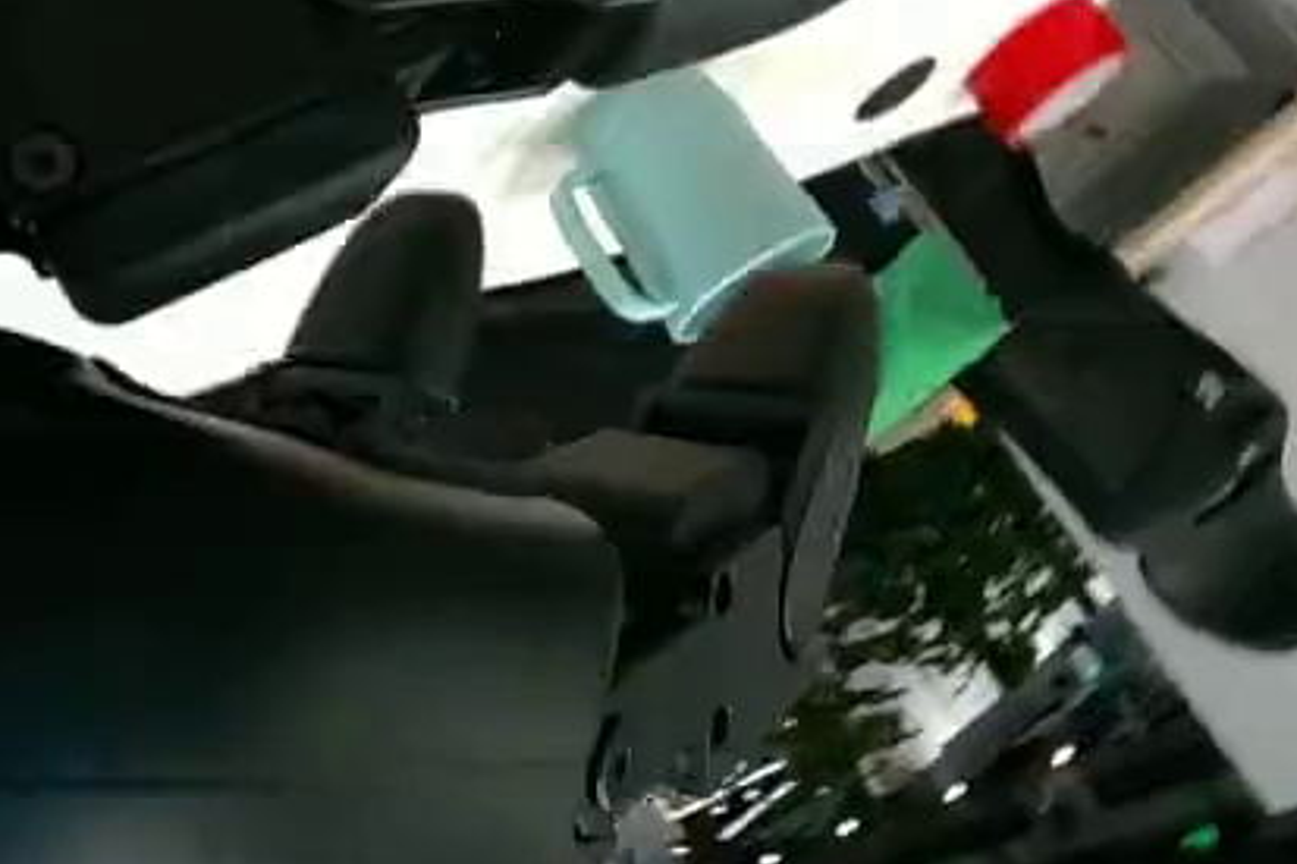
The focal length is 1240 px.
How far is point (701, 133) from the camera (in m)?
0.480
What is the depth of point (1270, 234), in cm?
213.1
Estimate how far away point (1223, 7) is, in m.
1.950
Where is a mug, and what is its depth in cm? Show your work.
Location: (679, 174)
Edges: (580, 260), (762, 143)
Size in pixels = √((762 − 580)² + (260 − 143)²) = 216 px
Physical size ≈ 8.5 cm
Depth = focal length × physical size / size in pixels = 1240 × 8.5 / 216 = 48.8 cm
